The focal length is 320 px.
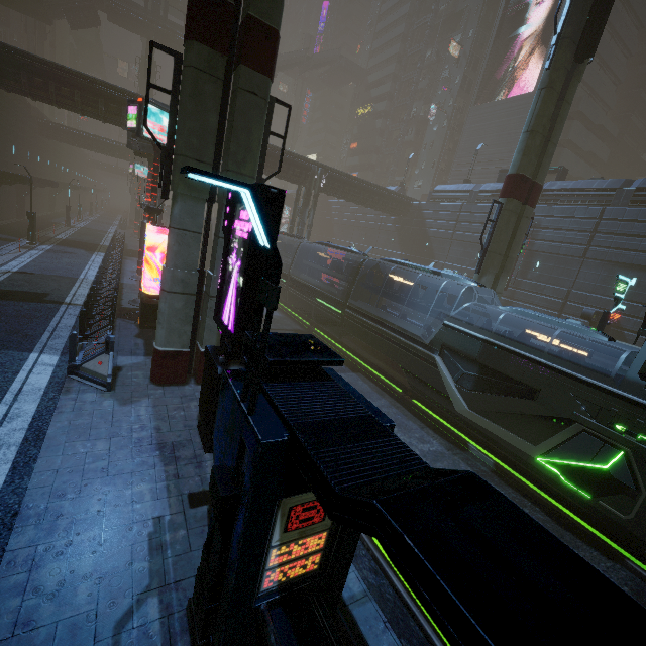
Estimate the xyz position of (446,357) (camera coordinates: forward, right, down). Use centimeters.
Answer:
(1276, 488, 138)

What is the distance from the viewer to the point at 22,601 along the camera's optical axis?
425cm

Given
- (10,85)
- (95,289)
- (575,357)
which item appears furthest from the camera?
(10,85)

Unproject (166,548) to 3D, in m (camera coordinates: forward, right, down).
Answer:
(5.30, -2.58, 3.70)

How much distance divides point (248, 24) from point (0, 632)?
1207 cm

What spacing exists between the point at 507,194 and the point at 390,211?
23.9 m

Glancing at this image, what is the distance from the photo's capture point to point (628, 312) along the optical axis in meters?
21.4

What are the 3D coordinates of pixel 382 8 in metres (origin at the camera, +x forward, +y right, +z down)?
(60.97, 11.15, -59.35)

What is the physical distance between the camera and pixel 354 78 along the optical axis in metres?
65.2

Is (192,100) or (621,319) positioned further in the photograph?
(621,319)

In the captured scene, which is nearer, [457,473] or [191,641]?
[457,473]

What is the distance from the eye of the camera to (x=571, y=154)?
3853cm

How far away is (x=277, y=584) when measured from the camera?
4.09 metres

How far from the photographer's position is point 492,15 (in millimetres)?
47688

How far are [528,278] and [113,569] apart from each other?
102 feet

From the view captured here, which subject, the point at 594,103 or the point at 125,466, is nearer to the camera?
the point at 125,466

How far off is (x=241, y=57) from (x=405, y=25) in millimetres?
66850

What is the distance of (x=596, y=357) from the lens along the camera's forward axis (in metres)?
22.5

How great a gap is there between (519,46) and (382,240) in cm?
3873

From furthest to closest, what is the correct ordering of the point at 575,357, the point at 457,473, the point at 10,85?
1. the point at 10,85
2. the point at 575,357
3. the point at 457,473

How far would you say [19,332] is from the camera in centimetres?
1120

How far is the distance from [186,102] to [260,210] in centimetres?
745

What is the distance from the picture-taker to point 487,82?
154ft
